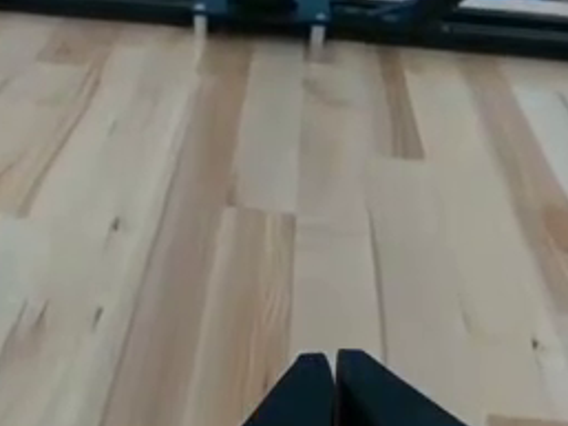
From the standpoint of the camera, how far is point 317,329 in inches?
13.63

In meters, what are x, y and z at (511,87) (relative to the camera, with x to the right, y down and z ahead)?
(0.194, -0.107, 0.627)

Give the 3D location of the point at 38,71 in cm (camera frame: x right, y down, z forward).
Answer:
(-19.4, -11.1, 56.7)

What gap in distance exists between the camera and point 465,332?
355 mm

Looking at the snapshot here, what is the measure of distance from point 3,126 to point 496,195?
0.333m

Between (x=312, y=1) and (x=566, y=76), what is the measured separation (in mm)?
241

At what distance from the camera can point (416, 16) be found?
26.74 inches

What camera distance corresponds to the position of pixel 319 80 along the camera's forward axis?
599 millimetres

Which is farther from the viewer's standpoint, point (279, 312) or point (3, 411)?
point (279, 312)

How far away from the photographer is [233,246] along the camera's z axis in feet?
1.307

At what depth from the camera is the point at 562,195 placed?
1.578ft

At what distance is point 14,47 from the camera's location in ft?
1.971

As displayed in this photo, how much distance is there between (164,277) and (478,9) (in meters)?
0.501

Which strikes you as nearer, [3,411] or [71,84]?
[3,411]

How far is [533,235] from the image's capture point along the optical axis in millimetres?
436

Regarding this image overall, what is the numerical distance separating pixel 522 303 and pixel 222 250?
0.163 metres

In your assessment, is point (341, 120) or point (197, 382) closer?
point (197, 382)

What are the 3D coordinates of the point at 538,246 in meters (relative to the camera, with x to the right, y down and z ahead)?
(0.150, 0.020, 0.427)

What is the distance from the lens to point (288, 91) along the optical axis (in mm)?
577

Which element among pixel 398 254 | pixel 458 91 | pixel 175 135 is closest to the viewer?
pixel 398 254

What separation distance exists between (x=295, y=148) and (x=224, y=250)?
12.8cm

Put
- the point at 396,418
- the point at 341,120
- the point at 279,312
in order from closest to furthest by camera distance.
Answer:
the point at 396,418
the point at 279,312
the point at 341,120

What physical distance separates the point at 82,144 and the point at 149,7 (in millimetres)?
244
